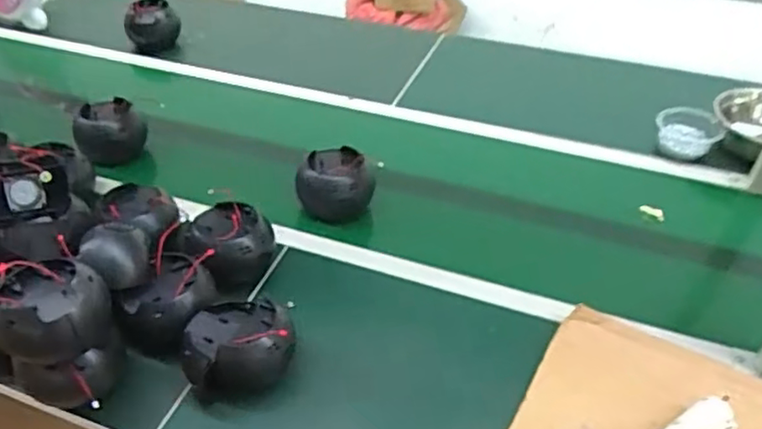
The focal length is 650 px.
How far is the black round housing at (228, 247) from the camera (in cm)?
98.1
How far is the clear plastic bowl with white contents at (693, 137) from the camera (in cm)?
121.1
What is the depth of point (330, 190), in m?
1.070
